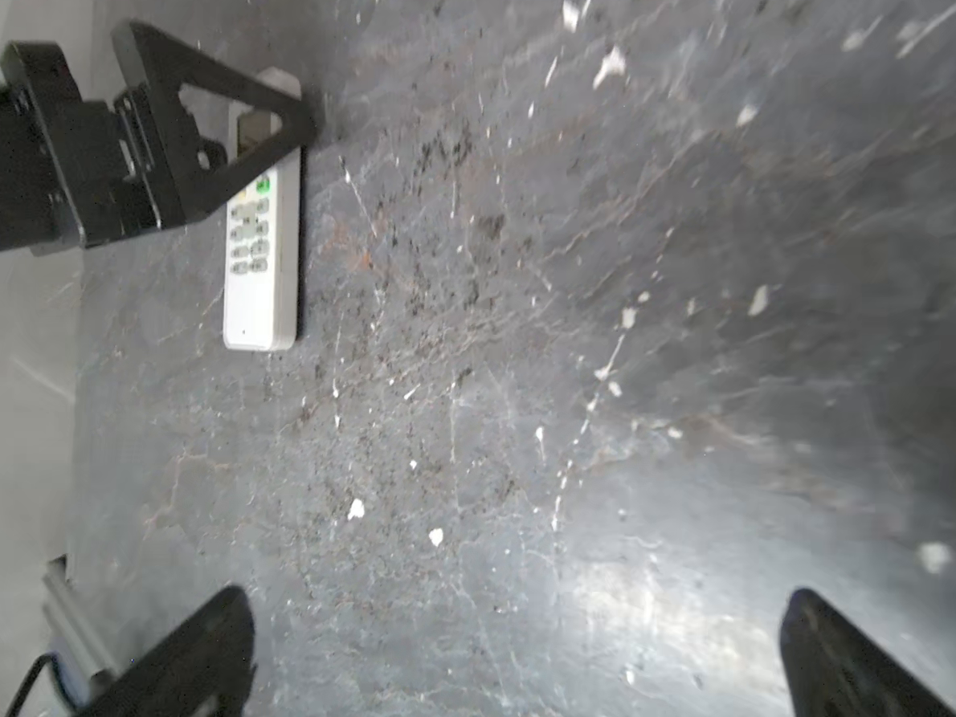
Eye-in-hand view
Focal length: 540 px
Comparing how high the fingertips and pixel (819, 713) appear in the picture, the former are higher.
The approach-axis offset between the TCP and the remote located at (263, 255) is 19 cm.
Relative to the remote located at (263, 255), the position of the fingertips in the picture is lower.
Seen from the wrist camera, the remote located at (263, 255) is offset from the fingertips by 13 cm to the left.
